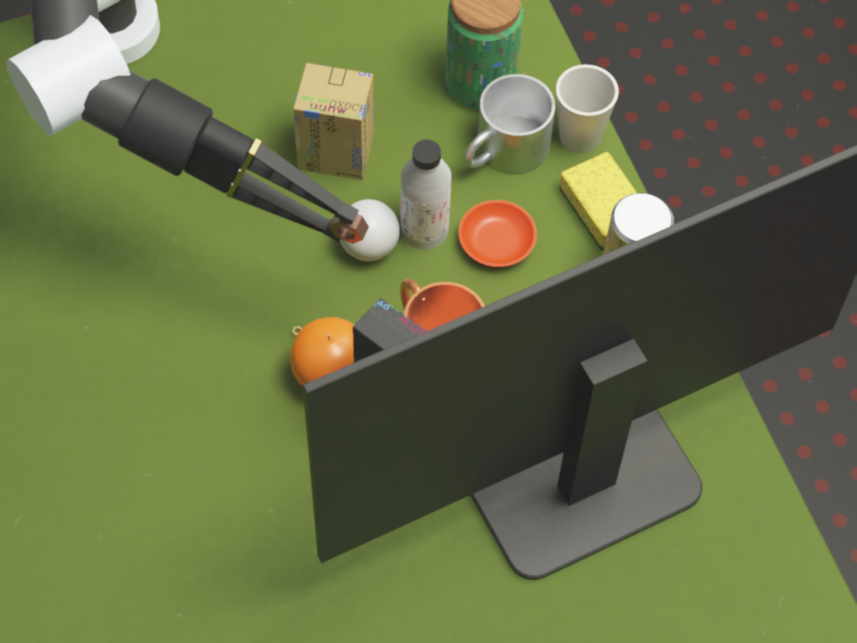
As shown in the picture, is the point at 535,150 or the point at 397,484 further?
the point at 535,150

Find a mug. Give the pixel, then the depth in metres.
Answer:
(513, 126), 2.139 metres

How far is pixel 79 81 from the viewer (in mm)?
1772

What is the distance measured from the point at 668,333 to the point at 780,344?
211 mm

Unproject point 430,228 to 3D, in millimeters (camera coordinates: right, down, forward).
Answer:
(2, -101, 2023)

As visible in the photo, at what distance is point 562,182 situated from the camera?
2.083 m

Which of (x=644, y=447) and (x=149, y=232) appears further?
(x=149, y=232)

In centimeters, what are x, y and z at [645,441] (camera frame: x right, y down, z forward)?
(22.5, 12.5, 194.0)

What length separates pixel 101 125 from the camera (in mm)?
1799

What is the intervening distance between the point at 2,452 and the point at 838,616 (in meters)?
0.866

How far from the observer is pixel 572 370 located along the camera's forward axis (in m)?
1.689

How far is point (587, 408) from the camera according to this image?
5.615 ft

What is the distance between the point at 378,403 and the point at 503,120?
673 millimetres

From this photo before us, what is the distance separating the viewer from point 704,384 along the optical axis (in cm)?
187.8

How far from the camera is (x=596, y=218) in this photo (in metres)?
2.044

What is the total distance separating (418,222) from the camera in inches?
79.29

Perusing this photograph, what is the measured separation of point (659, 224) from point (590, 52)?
1179 millimetres

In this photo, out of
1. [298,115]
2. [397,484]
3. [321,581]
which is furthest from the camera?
[298,115]

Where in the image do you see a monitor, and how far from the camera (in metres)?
[580,380], 1.699 metres
